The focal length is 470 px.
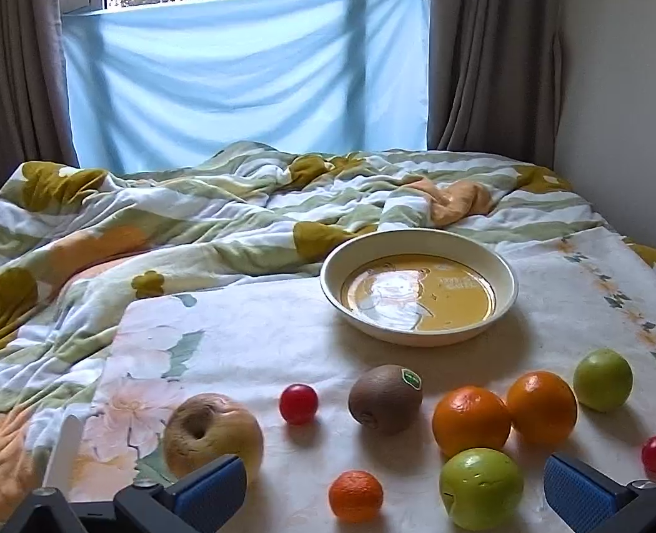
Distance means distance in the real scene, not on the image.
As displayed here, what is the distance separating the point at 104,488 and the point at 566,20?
1649 millimetres

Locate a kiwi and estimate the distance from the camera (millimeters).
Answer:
[385, 398], 316 millimeters

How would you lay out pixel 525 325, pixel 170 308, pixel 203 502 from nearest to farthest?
1. pixel 203 502
2. pixel 525 325
3. pixel 170 308

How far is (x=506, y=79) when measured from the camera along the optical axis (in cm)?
143.3

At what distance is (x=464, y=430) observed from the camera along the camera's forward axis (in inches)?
11.24

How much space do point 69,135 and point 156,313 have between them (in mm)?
1242

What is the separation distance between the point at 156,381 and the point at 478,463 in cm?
28.8

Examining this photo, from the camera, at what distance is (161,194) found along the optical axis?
1.01 m

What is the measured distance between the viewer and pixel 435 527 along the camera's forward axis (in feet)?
0.85

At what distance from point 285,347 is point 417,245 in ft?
0.68

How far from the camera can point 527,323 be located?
1.408 ft

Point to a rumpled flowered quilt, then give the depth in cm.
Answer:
[84, 253], 91.2 cm

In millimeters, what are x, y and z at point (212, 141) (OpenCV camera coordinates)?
(-418, -456, 1605)

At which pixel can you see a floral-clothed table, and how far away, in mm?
(271, 340), 435 mm

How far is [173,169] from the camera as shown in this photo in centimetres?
162.2

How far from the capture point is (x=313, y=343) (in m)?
0.43

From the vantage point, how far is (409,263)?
523 mm

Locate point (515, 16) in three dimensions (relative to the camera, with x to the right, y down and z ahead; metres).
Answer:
(0.572, -0.866, 1.308)

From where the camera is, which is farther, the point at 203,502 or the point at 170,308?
the point at 170,308

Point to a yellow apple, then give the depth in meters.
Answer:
[213, 433], 0.272 meters

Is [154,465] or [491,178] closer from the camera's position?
[154,465]

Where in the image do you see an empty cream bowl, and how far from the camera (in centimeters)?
[419, 286], 48.5 centimeters
